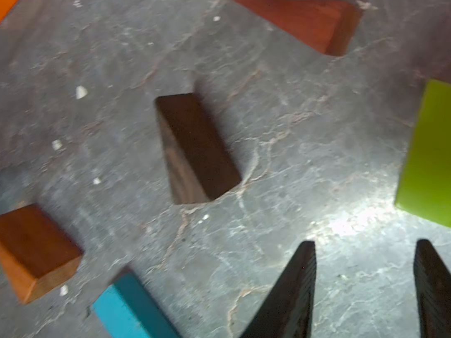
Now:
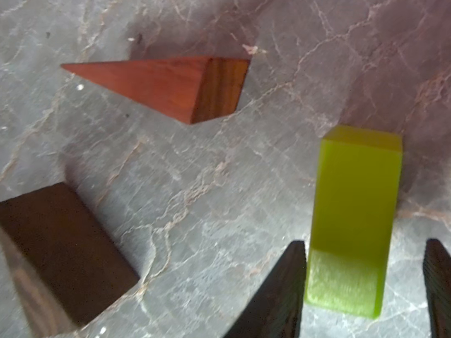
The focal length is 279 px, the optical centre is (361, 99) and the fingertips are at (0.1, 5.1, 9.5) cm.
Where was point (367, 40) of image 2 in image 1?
out of view
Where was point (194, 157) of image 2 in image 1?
[302, 88]
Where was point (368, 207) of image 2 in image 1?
out of view
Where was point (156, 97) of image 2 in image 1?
[301, 29]
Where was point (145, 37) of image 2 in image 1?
out of view
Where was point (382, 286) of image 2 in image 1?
out of view
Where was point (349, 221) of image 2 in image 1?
[439, 154]
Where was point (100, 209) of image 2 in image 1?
[218, 120]
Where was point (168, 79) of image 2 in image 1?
[313, 16]
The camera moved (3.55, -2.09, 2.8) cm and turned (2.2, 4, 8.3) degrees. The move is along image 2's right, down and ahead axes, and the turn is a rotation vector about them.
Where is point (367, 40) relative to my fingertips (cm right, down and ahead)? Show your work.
In image 1: out of view, so can't triangulate
Depth ~ 12.5 cm
Right of the camera = (x - centre x) * depth / focal length = (367 - 361) * 12.5 / 279 = 0.3 cm
Down from the camera = (y - centre y) * depth / focal length = (40 - 99) * 12.5 / 279 = -2.6 cm
Offset = (right, down, depth) - fingertips = (0.3, -2.6, 12.5) - (0.1, 5.1, 9.5) = (0.2, -7.7, 3.0) cm
Would closing now pinch that exact spot? no
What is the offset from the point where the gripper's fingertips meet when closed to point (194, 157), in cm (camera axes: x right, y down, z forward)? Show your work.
In image 1: (302, 88)
Lens distortion: small
Corrected for the turn = (302, 88) rotated by (-2.2, -4, -8.3) degrees = (281, 109)
Disparity in x = 281 - 194 = 87 px
Pixels from centre = 281 - 361 = -80 px
Depth = (focal length * move right - pixels from centre * move ahead) / disparity = (279 * 3.55 - (-80) * 2.8) / 87 = (990.45 - (-224)) / 87 = 1214.45 / 87 = 14.0 cm
Right of the camera ~ -8.4 cm
Down from the camera ~ 2.7 cm
Offset = (right, down, depth) - fingertips = (-8.4, 2.7, 14.0) - (0.1, 5.1, 9.5) = (-8.5, -2.4, 4.5) cm
Would closing now pinch that exact spot? no
